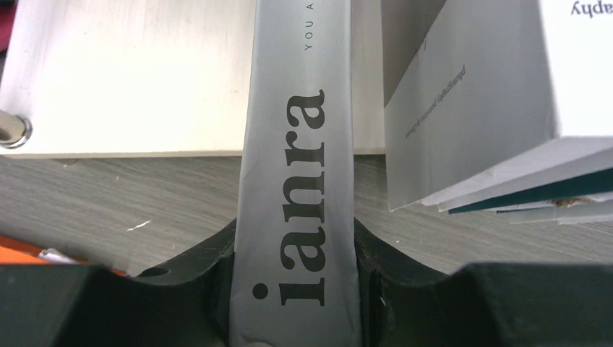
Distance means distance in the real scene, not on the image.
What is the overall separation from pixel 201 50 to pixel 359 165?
18.5cm

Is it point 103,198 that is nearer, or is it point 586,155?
point 586,155

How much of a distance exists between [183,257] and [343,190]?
5.1 centimetres

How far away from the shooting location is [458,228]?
0.31m

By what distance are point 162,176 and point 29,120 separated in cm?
11.5

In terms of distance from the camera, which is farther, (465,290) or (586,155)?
(586,155)

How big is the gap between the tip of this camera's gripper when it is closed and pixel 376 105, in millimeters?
155

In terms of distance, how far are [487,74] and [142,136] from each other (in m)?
0.25

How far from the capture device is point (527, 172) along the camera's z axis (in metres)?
0.12

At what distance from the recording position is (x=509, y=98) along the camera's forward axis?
100 mm

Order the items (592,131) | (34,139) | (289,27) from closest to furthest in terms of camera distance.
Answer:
(592,131), (289,27), (34,139)

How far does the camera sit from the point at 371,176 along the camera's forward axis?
318mm

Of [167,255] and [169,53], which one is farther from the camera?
[167,255]

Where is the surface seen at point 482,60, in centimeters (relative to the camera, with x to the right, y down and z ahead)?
(6.7, -4.3, 11.5)

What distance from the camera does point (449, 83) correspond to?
14.3cm

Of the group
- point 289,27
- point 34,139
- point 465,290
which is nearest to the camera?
point 465,290

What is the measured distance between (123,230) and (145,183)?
50mm

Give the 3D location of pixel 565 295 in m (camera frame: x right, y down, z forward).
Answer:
(0.027, 0.012, 0.032)

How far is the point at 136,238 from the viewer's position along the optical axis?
0.31 meters

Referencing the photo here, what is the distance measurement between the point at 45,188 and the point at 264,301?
0.34 metres

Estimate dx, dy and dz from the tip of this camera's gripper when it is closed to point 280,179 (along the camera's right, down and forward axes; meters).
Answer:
(-0.004, -0.017, -0.050)

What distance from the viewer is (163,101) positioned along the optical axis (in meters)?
0.27

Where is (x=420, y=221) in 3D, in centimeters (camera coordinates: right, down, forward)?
(11.6, 4.4, 30.8)

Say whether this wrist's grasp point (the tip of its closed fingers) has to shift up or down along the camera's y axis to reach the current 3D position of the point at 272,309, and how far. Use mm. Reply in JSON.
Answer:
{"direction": "down", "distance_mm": 20}

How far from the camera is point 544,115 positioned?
8.4 centimetres

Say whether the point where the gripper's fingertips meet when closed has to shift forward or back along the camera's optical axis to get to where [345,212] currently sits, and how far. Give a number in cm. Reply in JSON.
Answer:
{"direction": "back", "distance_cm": 5.1}

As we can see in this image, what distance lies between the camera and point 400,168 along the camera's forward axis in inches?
8.74
